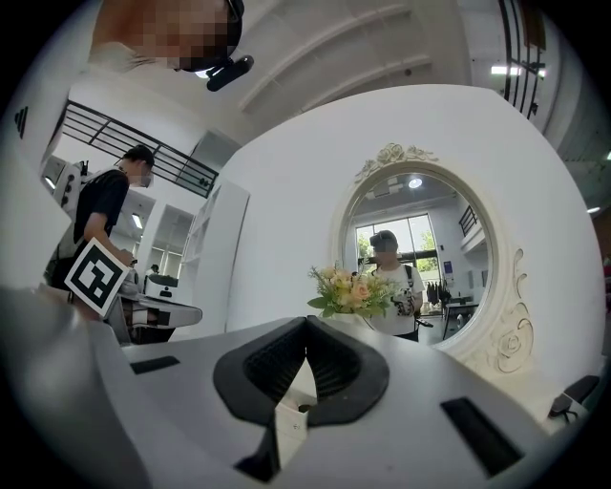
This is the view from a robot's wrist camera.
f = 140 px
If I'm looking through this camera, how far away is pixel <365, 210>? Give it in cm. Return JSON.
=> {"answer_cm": 50.0}
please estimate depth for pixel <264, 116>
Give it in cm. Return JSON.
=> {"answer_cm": 362.6}
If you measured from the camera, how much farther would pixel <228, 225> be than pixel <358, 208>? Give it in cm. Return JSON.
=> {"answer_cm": 49.2}
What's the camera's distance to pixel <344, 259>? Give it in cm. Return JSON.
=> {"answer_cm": 47.7}
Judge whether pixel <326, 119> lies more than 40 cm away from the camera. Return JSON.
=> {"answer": true}
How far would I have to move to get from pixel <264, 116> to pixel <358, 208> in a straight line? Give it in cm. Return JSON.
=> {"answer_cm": 529.3}
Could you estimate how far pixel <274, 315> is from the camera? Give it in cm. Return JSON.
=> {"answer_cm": 61.1}
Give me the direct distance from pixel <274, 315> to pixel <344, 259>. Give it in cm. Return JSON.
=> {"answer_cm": 41.1}
